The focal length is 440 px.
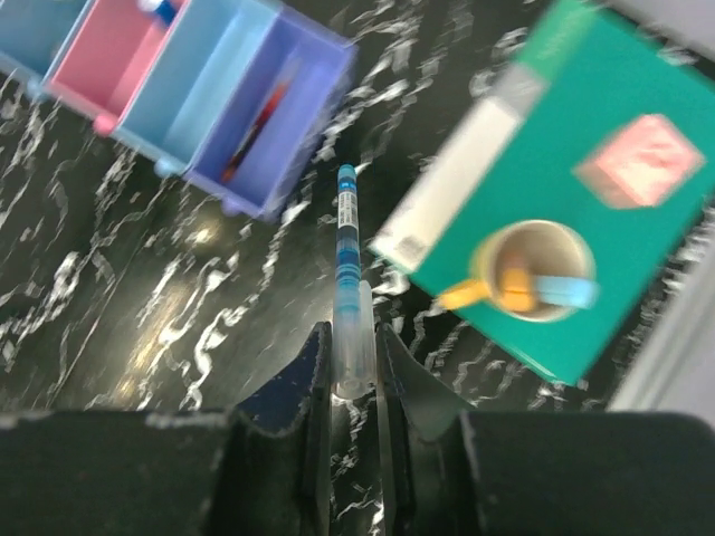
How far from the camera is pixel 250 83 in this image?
0.400 m

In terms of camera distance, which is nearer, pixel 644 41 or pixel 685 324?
pixel 644 41

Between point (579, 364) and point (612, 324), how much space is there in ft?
0.175

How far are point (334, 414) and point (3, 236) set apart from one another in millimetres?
529

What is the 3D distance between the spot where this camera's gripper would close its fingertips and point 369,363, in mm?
23

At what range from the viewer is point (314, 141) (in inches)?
16.92

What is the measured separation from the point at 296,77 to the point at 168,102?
0.129 metres

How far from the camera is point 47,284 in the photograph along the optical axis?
46.2 centimetres

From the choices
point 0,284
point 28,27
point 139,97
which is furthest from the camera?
point 0,284

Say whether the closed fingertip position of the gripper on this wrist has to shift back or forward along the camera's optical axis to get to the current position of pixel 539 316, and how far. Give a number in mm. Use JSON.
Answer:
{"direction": "forward", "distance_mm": 196}

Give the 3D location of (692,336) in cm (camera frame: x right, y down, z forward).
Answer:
(34.8, 6.7, 45.6)

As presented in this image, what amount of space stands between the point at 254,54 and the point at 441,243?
0.247 meters

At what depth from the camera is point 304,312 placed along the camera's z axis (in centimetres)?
45.5

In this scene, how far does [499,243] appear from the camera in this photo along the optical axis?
1.124 ft

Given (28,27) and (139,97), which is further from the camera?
(28,27)

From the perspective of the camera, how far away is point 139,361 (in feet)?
1.513

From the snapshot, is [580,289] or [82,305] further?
[82,305]

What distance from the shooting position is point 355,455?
1.496ft

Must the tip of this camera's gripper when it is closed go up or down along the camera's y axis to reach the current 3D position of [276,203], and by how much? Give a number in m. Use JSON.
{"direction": "up", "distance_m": 0.085}

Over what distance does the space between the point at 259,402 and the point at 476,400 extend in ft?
1.344

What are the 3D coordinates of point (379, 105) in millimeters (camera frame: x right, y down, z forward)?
(18, -172, 449)

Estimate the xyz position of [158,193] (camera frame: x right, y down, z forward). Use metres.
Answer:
(-0.214, -0.083, 0.457)

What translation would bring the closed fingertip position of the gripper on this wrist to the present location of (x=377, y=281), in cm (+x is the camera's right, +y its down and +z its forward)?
(1.7, -1.0, 30.3)

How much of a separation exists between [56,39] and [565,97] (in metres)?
0.520

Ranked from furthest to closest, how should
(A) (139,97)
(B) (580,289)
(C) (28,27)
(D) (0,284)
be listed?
(D) (0,284), (C) (28,27), (A) (139,97), (B) (580,289)

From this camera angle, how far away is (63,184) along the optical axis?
46.0cm

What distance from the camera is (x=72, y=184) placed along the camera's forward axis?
1.508 feet
